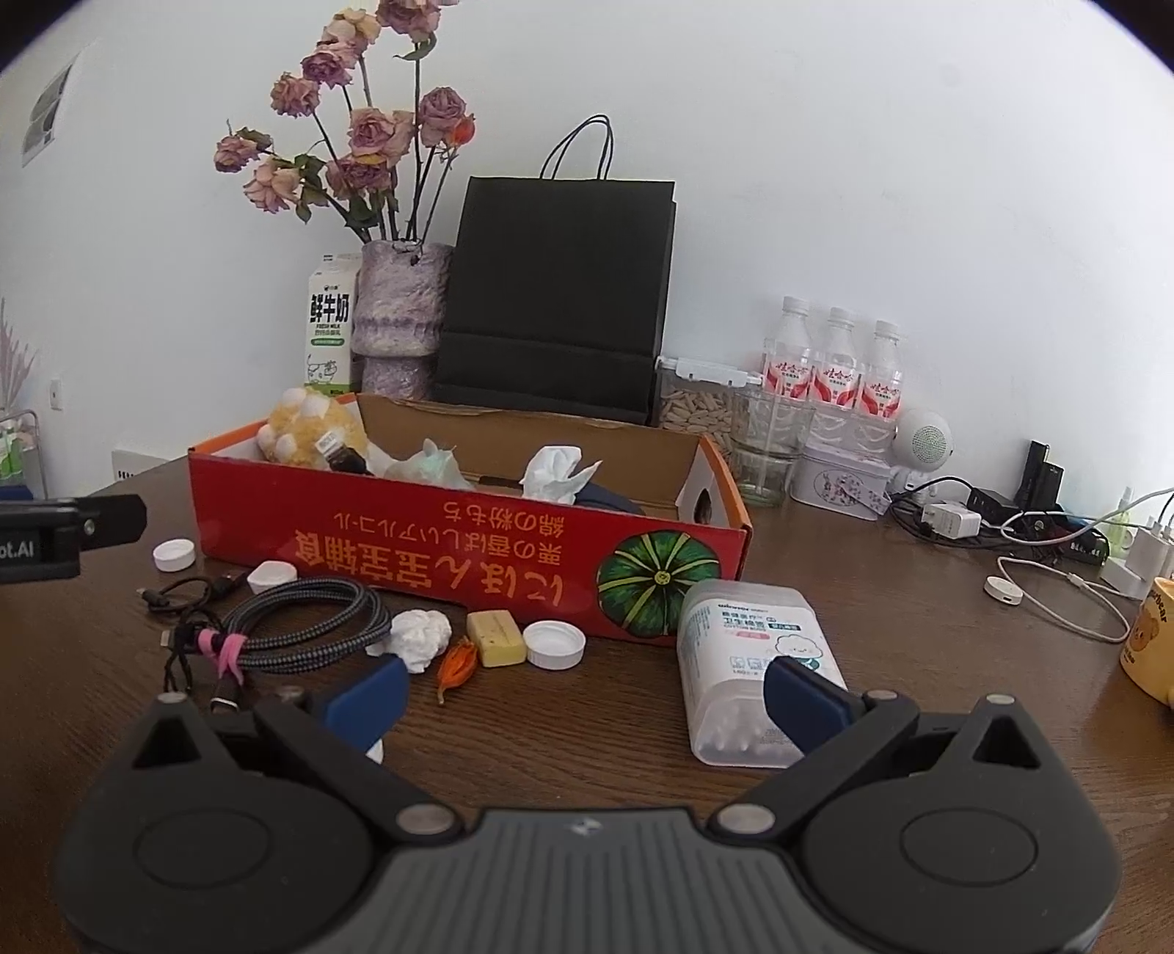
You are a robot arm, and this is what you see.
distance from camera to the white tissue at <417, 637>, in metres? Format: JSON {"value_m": 0.23}
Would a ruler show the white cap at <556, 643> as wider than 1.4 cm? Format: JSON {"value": true}
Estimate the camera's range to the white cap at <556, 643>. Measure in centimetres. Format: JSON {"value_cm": 25}
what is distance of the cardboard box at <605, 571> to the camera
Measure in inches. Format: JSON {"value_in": 10}
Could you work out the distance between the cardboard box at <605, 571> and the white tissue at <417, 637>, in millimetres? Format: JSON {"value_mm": 93}
